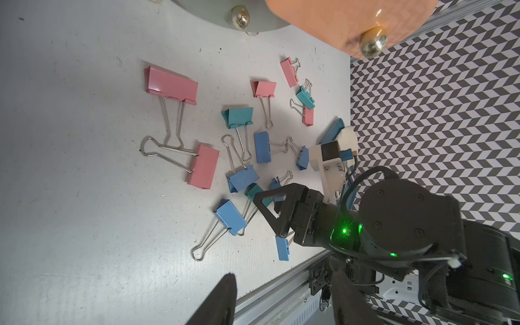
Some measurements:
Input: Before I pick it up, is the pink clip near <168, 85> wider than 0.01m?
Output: Yes
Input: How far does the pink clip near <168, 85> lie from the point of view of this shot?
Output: The pink clip near <168, 85> sits about 20.6cm away.
